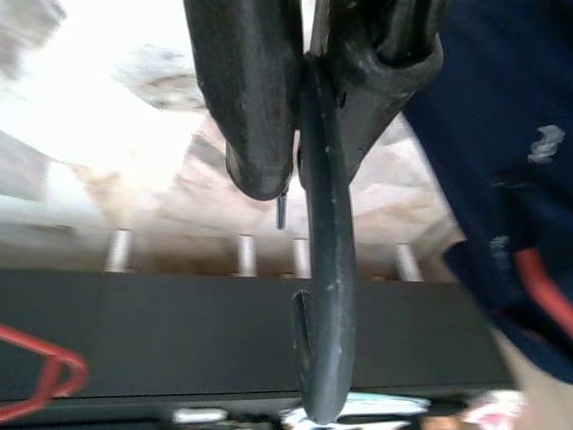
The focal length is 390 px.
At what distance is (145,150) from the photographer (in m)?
1.026

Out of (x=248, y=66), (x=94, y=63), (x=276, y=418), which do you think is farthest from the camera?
(x=276, y=418)

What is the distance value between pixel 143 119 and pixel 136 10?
0.850ft

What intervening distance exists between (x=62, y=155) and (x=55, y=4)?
0.389 meters

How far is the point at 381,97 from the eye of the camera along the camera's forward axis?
64 millimetres

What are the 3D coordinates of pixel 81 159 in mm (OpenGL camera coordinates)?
(-540, 146, -1026)

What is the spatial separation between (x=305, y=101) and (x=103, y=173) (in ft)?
3.717

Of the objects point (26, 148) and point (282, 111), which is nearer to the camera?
point (282, 111)

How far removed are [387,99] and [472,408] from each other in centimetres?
133.6

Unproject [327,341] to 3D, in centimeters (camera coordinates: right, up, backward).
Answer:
(0.6, -2.0, -6.1)

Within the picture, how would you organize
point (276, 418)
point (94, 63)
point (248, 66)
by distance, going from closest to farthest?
point (248, 66), point (94, 63), point (276, 418)

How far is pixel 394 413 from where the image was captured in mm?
1055

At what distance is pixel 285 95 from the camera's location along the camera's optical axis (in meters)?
0.062

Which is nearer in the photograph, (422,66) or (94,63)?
(422,66)

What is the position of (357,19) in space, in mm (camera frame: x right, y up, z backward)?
(10, 29, -58)

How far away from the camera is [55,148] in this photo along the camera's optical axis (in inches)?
38.94

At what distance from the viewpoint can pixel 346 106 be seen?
67 millimetres

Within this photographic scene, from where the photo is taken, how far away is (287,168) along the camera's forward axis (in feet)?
0.277

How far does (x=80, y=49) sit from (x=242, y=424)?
0.989 metres

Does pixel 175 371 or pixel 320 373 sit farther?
pixel 175 371

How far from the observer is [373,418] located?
1.034 m

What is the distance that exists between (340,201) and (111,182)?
45.78 inches

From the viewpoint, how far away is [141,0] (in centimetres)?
74.9
